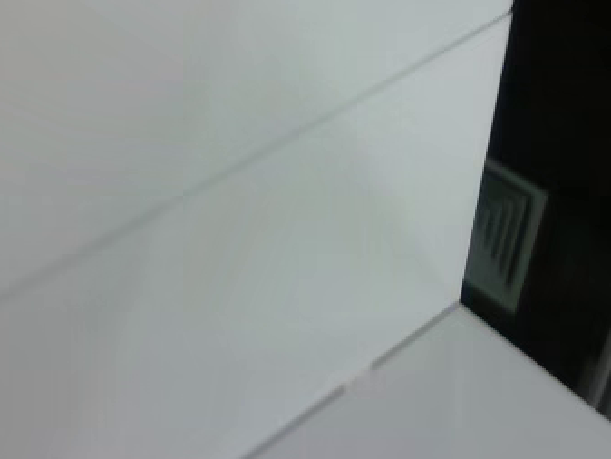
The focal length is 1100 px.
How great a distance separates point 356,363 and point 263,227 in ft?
0.97

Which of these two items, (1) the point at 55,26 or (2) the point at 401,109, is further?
(2) the point at 401,109

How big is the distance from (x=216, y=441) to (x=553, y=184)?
220.5 centimetres

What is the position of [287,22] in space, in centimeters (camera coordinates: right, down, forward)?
(-1.4, -15.5, 84.0)

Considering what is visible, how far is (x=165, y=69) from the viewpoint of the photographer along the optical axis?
2.517ft

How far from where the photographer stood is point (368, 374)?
1.20m

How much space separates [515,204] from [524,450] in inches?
83.03

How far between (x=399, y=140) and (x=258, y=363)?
24.8 cm

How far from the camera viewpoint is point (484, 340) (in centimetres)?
126.5

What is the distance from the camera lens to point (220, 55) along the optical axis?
80.1 centimetres

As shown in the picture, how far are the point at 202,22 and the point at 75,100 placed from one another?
11.1 cm

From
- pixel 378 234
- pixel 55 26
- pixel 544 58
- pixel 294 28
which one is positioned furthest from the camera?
pixel 544 58

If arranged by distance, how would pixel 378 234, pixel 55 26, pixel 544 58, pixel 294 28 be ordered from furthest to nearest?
pixel 544 58 > pixel 378 234 > pixel 294 28 > pixel 55 26

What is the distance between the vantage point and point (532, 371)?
4.071ft

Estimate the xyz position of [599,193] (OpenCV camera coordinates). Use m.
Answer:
(0.780, -0.095, 2.969)

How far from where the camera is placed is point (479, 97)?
1.11 meters

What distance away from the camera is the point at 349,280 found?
3.564ft

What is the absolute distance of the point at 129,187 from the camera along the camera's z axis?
79.4 centimetres

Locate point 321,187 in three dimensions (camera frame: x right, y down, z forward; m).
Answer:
(0.014, -0.037, 0.976)

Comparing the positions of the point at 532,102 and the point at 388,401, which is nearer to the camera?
the point at 388,401

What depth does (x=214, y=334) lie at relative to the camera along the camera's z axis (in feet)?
3.14

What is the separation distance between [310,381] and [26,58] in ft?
1.78

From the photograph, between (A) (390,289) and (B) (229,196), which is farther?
(A) (390,289)
